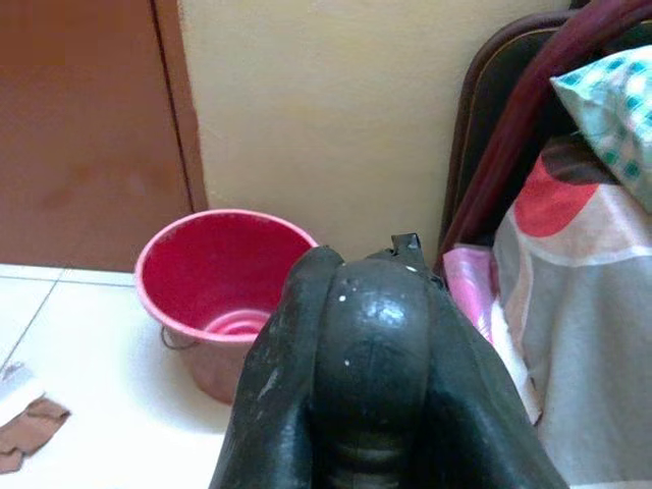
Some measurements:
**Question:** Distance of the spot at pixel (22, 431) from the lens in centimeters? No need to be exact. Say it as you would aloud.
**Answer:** seventy centimetres

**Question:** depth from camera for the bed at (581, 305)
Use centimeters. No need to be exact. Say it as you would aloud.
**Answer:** forty-one centimetres

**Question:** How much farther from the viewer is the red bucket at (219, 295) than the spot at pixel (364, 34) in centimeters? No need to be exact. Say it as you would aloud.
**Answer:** twenty-six centimetres

